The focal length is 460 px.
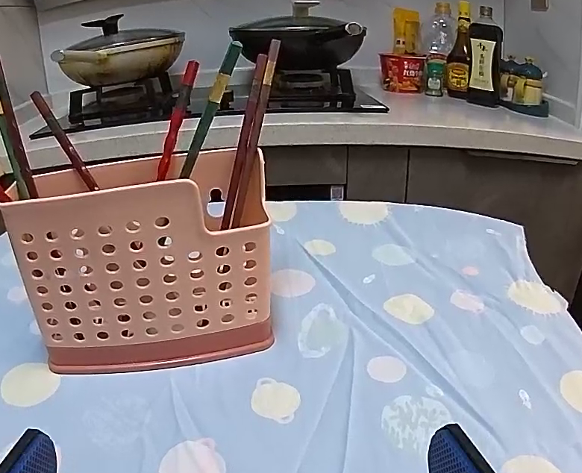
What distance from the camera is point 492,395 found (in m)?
0.31

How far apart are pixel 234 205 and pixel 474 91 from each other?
3.298 feet

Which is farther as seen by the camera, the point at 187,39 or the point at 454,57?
the point at 187,39

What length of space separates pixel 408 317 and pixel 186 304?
193 mm

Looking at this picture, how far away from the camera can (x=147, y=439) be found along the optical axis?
10.57 inches

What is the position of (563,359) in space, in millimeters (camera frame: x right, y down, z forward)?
(239, 96, 340)

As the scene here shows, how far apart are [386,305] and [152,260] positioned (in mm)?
216

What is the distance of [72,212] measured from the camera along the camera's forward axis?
27.0 cm

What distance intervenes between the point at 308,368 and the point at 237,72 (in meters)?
1.15

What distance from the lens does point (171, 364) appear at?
334mm

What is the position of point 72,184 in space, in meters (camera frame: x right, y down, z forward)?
(-0.163, -0.043, 0.322)

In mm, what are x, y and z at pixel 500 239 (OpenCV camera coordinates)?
(262, -3, 539)

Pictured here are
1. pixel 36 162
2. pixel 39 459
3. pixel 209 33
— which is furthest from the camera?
pixel 209 33

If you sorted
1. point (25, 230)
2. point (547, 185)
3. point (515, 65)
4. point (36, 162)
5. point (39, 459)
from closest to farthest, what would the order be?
point (39, 459) → point (25, 230) → point (36, 162) → point (547, 185) → point (515, 65)

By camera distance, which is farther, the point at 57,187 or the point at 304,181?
the point at 304,181

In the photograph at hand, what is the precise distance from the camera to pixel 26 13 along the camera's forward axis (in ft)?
3.60

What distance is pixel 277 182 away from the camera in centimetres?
86.9

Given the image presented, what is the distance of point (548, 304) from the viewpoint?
1.370ft

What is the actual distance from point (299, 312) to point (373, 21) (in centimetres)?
116.3

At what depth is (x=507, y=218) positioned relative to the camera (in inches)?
36.72

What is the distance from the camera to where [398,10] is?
1244 mm

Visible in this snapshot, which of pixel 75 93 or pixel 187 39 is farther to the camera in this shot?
pixel 187 39

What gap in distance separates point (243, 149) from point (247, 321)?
0.13 m
